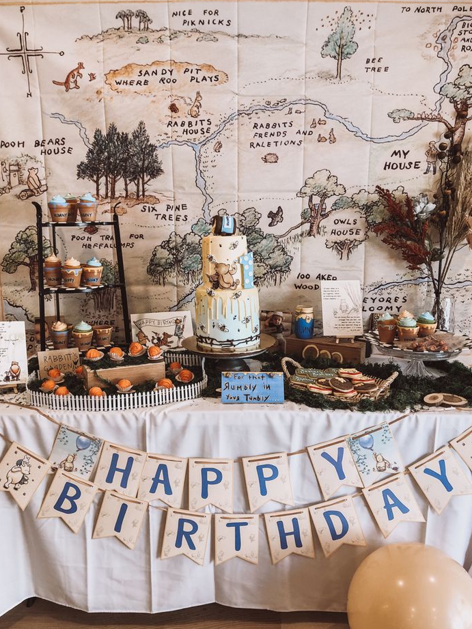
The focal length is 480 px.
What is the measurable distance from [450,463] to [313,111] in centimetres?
142

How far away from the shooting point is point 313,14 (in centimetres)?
189

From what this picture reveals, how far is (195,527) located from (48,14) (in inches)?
79.0

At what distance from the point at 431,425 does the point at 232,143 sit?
4.36 ft

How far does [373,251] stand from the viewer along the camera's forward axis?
2.08 m

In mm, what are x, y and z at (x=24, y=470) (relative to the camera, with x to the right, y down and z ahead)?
(-694, 510, 1569)

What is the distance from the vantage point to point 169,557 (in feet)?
5.24

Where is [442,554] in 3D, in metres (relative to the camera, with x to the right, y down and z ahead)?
(0.61, 0.71, 1.42)

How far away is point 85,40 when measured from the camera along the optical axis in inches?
75.7

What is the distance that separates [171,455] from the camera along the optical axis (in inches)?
61.7

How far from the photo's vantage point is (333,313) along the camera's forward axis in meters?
1.96

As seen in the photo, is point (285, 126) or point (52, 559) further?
point (285, 126)

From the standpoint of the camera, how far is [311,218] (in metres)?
2.05

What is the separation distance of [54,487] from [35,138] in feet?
4.56

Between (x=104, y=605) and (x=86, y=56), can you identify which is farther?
(x=86, y=56)

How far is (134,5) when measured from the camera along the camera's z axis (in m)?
1.90

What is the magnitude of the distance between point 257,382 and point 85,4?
1.62 meters

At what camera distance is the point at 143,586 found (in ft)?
5.35

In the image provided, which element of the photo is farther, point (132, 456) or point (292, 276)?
point (292, 276)

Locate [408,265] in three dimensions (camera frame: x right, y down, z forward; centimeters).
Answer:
(74, -21, 208)

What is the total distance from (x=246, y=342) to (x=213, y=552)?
71 cm
